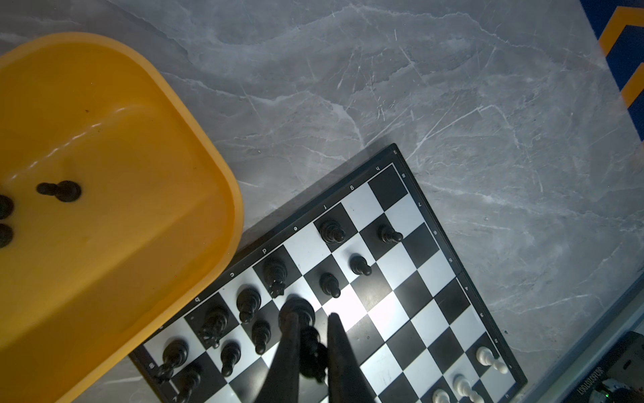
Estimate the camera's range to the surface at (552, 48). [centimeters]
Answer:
about 29.0 cm
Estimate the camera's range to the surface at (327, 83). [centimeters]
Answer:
about 23.0 cm
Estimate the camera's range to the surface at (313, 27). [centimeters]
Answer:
about 22.9 cm
